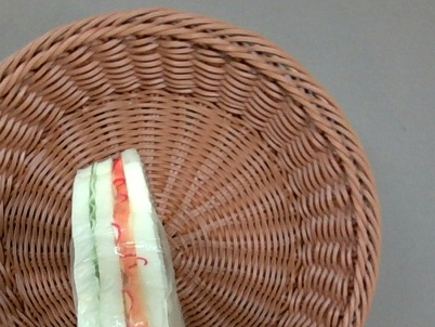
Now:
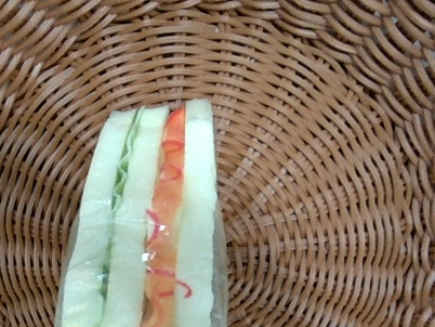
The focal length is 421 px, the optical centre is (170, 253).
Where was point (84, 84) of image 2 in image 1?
[55, 158]
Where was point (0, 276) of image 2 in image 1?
[29, 299]
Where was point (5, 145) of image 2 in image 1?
[13, 209]
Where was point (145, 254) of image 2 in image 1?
[116, 247]
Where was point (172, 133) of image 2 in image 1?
[117, 174]
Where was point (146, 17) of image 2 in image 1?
[84, 106]
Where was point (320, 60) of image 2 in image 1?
[200, 104]
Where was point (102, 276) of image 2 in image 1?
[94, 266]
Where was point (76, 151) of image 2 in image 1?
[60, 201]
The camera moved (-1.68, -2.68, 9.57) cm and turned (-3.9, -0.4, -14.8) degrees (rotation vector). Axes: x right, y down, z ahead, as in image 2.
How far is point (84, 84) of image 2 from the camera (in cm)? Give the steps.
Same point in image 1: (55, 158)
Lens distortion: small
Corrected for the turn = (55, 158) rotated by (3.9, 0.4, 14.8) degrees = (88, 101)
Parallax in y = 101 - 84 = 17 px
Pixels from centre = 101 - 253 = -152 px
Depth = (focal length · move down - pixels from centre · move ahead) / parallax = (421 · (-2.68) - (-152) · 9.57) / 17 = (-1128.28 - (-1454.64)) / 17 = 326.36 / 17 = 19.2 cm
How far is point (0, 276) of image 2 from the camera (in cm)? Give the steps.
Same point in image 1: (29, 299)
Lens distortion: small
Corrected for the turn = (29, 299) rotated by (3.9, 0.4, 14.8) degrees = (29, 233)
Parallax in y = 233 - 276 = -43 px
Pixels from centre = 233 - 253 = -20 px
Depth = (focal length · move down - pixels from centre · move ahead) / parallax = (421 · (-2.68) - (-20) · 9.57) / (-43) = (-1128.28 - (-191.4)) / (-43) = -936.88 / (-43) = 21.8 cm
